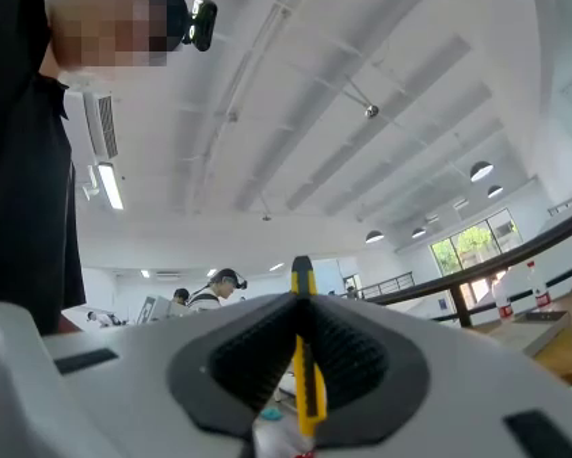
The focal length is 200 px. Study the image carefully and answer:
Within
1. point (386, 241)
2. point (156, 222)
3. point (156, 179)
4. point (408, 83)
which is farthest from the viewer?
point (386, 241)

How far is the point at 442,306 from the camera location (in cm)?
587.5

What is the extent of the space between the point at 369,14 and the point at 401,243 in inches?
277.34

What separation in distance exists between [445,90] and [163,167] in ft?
16.788

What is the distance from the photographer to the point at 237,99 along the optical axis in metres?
2.142

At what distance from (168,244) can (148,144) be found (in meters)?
2.149

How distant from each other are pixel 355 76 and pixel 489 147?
4.676 meters

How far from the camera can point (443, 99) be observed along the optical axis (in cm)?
268.5

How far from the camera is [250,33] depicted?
148.6 centimetres

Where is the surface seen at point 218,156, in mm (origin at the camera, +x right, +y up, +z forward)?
(-1083, 1118, 3065)

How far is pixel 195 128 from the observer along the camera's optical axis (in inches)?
99.06

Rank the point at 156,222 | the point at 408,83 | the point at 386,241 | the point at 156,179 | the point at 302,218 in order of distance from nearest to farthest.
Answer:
the point at 408,83 < the point at 156,179 < the point at 156,222 < the point at 302,218 < the point at 386,241

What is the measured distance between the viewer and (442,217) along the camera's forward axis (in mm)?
5774

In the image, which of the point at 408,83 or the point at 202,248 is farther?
the point at 202,248

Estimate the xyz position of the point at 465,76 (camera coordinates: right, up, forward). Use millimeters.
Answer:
(3162, 2627, 2172)

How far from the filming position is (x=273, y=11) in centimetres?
127.7

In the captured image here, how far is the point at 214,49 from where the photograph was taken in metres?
1.603

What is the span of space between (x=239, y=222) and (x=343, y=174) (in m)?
2.693

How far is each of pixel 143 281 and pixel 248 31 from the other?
18.399 feet

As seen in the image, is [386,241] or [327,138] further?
[386,241]

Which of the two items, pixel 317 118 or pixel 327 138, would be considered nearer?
pixel 317 118

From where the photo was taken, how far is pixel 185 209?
428.7cm

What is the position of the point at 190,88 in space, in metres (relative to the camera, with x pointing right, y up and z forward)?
(-1.169, 1.581, 1.968)
